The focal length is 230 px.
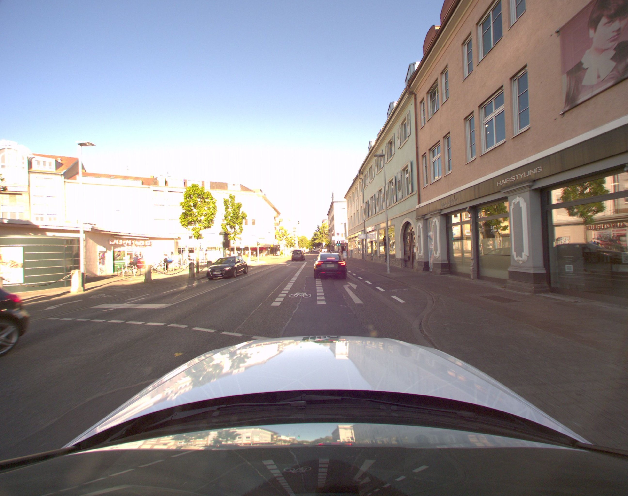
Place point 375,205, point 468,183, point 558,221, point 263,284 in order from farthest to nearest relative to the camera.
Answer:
point 375,205 > point 263,284 > point 468,183 > point 558,221

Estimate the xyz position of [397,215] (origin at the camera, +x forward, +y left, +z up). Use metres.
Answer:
(17.82, -6.01, 2.32)

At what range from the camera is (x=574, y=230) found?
718 centimetres

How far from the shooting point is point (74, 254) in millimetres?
13096

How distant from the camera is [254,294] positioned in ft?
28.5

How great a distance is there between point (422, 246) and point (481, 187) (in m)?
5.50

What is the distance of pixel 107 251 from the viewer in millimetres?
20732

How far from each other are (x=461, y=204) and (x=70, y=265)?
20.0 metres

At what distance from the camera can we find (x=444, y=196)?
1132cm

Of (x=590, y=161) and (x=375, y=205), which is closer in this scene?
(x=590, y=161)

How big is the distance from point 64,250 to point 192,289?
792 cm

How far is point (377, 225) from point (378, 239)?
1421 mm

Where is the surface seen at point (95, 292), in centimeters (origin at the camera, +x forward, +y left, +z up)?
(1141, 1082, -221)

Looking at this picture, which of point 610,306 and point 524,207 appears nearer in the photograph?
point 610,306

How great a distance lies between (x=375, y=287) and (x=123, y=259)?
81.8 feet

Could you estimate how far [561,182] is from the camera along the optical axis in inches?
249

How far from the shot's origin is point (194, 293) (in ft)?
32.4

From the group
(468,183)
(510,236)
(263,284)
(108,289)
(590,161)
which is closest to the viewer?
(590,161)

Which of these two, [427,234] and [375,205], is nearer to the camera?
[427,234]

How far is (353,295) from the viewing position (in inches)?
323

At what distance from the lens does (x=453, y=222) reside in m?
11.2

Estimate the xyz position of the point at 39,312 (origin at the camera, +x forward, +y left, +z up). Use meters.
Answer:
(4.49, 5.33, -1.25)

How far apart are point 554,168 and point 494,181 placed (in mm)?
2121
